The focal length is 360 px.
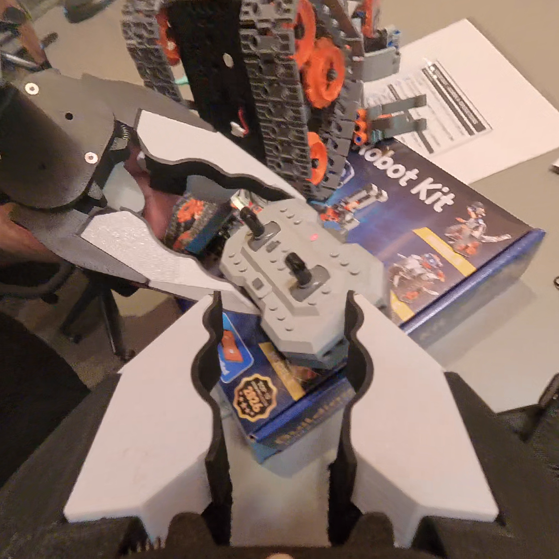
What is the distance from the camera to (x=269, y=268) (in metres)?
0.195

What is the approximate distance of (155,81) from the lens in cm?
30.3

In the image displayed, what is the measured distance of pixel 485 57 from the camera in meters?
0.401

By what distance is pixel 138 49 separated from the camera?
289 mm

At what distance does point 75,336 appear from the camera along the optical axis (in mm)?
1731

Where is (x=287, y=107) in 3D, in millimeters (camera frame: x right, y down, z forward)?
(5, -103, 241)

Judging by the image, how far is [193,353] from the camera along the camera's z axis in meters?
0.096

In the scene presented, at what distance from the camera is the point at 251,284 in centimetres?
19.6

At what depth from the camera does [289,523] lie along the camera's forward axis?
231 mm

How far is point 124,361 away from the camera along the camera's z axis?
1.580m

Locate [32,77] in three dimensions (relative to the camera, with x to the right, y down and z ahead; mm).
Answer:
(-124, -98, 198)
